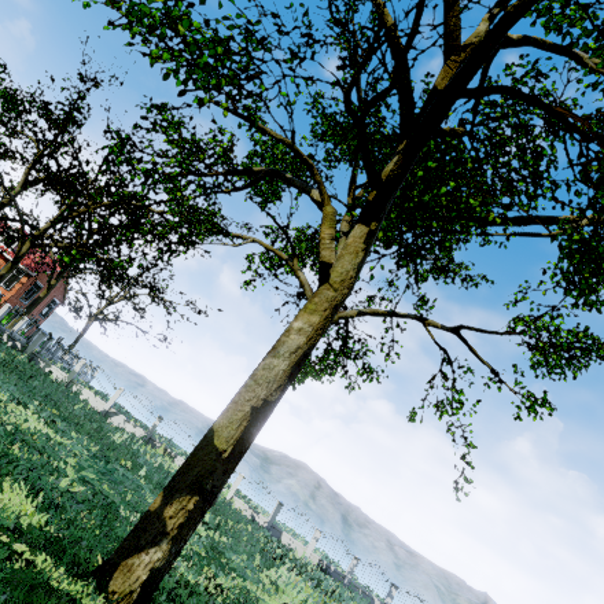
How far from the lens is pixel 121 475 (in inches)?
568

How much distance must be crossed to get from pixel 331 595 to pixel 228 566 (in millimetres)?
8636

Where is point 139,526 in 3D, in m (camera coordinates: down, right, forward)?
(3.16, -2.32, 6.17)

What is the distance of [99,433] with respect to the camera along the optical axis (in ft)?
57.9

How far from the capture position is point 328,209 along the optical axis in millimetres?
10024

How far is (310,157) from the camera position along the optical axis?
111ft

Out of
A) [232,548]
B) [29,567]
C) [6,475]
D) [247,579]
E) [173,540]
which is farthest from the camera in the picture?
[232,548]

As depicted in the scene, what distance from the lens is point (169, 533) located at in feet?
20.0

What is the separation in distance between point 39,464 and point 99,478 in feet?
12.0

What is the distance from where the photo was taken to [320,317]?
811 cm

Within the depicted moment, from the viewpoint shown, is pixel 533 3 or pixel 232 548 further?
pixel 232 548

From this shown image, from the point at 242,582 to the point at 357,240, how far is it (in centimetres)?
899

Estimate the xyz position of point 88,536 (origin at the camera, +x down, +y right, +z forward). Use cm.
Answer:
(375, -345, 696)

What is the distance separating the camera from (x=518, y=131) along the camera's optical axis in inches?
838

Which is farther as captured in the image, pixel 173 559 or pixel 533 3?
pixel 533 3

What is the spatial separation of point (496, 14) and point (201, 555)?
16.1 meters

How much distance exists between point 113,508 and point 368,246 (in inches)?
316

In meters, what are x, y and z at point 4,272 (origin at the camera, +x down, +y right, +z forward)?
(-1.95, -19.32, 27.23)

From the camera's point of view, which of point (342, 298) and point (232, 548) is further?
point (232, 548)

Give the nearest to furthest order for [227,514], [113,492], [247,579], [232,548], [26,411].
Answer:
1. [113,492]
2. [247,579]
3. [26,411]
4. [232,548]
5. [227,514]

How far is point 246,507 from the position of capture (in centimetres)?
2860

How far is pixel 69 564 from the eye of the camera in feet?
18.4

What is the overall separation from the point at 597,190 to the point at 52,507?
12.1 metres
